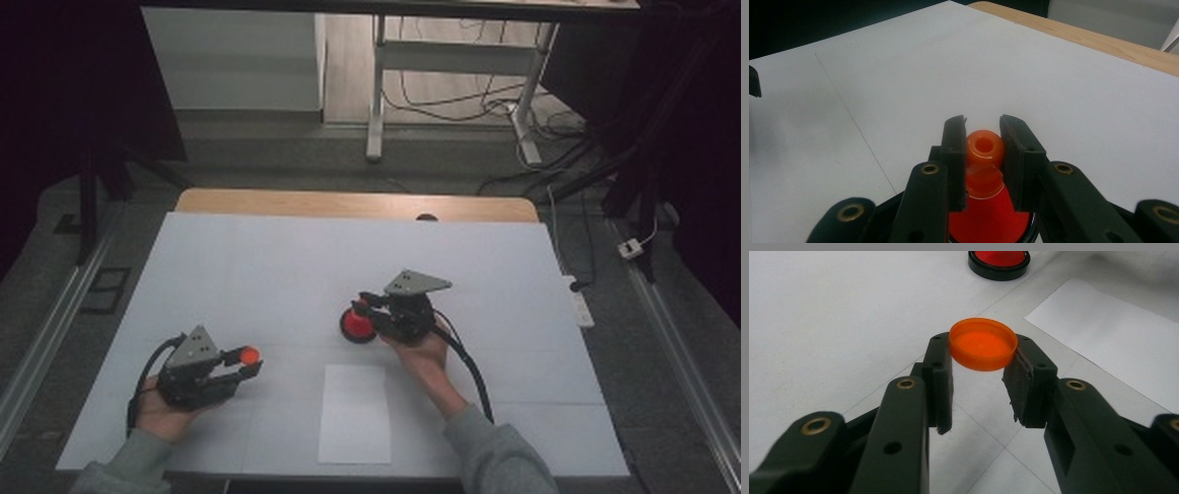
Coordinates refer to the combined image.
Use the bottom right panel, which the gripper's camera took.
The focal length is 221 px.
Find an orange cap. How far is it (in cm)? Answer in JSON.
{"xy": [983, 345], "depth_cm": 10.7}
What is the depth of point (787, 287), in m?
0.213
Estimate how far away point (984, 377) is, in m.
0.170
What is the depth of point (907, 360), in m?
0.174
